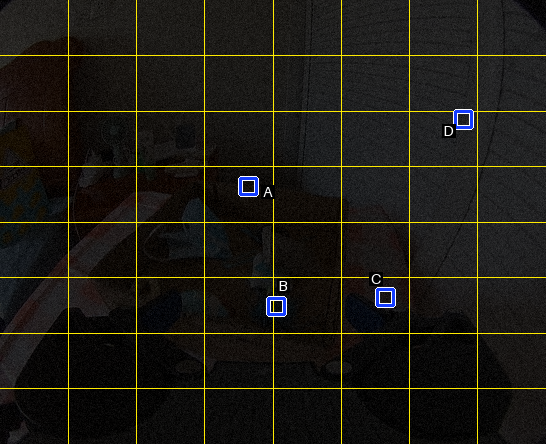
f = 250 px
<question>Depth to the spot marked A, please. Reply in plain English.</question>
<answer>Along the camera's viewing axis, the spot marked A is 39.8 centimetres out.</answer>
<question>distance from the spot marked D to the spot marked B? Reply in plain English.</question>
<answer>The 3D distance between the spot marked D and the spot marked B comes to 31.4 centimetres.</answer>
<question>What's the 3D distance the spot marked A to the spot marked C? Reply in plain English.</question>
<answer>The distance of the spot marked A from the spot marked C is about 26.3 centimetres.</answer>
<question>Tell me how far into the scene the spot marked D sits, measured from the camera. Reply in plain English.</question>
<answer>From where the picture was taken, the spot marked D is about 20.7 centimetres away.</answer>
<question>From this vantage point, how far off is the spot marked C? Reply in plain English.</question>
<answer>The camera's distance to the spot marked C comes out to 30.1 centimetres.</answer>
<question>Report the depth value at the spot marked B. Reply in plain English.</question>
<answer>In camera coordinates, the spot marked B has a depth of 26.8 centimetres.</answer>
